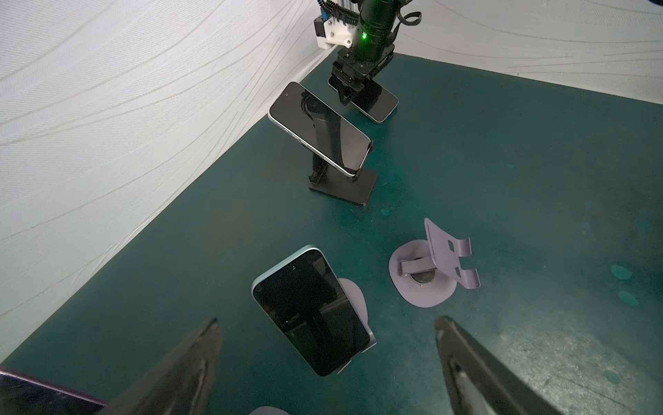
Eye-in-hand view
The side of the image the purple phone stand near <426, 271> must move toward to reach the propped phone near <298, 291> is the left.
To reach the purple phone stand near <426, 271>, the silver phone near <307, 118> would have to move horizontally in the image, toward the right.
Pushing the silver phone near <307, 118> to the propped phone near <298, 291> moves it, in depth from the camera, closer
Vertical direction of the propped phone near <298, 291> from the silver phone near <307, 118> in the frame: down
